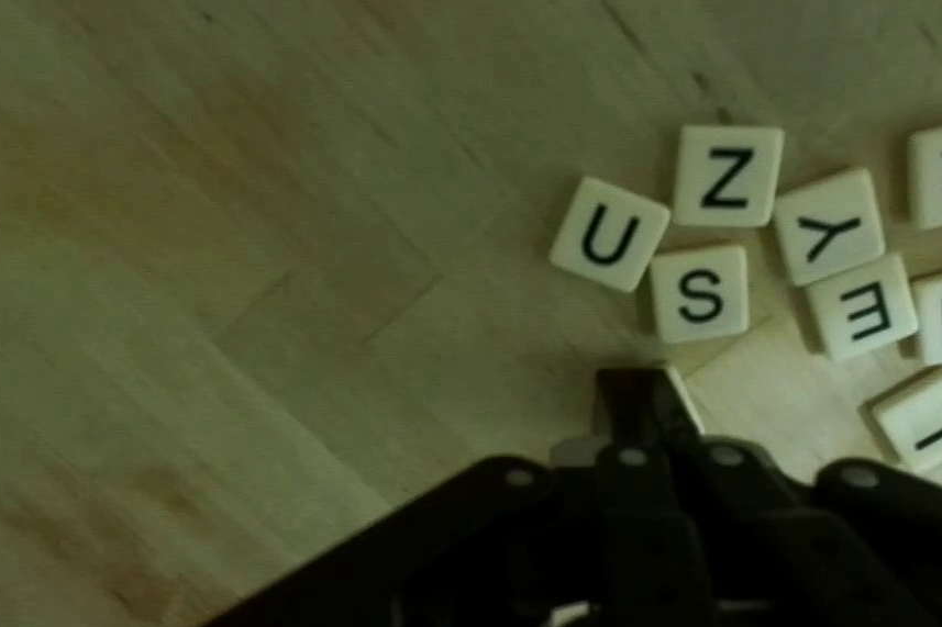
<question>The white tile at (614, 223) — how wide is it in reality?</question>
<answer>1.9cm</answer>
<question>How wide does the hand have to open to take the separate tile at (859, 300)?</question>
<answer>1.9cm</answer>
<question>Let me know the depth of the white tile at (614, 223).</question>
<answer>15.7cm</answer>
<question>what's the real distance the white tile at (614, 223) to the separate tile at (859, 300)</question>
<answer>5.3cm</answer>
